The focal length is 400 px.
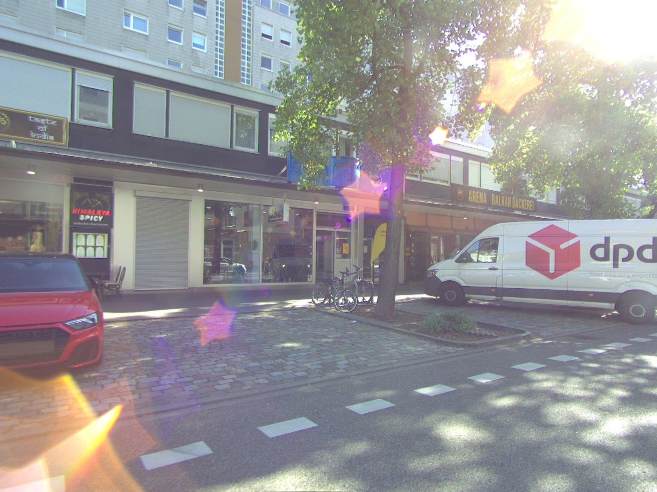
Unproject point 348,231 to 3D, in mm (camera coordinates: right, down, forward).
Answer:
(877, -627, 17923)

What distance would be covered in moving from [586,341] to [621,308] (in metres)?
3.99

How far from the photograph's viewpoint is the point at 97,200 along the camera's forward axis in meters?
11.8

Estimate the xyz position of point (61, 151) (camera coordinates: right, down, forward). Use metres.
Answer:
(-7.69, -2.63, 11.30)

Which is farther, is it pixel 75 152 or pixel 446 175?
pixel 446 175

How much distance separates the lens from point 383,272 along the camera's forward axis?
10039mm

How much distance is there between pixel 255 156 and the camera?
14973 mm

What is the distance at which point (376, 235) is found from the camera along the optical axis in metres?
16.9

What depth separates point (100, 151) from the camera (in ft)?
39.1

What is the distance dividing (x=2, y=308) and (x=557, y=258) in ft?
39.4

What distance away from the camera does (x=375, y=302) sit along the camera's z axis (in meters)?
10.0

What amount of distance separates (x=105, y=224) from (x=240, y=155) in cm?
509

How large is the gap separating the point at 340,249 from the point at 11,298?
45.0 ft

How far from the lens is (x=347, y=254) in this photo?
17894mm

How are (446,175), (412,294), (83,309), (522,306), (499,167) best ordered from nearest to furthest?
(83,309) < (522,306) < (412,294) < (499,167) < (446,175)

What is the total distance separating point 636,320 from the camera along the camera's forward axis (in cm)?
1008

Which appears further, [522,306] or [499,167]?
[499,167]

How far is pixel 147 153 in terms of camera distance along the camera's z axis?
12.7 meters

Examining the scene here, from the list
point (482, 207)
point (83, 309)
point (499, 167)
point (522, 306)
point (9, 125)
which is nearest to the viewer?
point (83, 309)

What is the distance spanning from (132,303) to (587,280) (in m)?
11.7

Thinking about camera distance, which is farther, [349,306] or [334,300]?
[334,300]

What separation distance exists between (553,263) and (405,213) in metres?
8.87

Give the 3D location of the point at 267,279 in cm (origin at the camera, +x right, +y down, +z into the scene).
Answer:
(-231, 121, 1514)
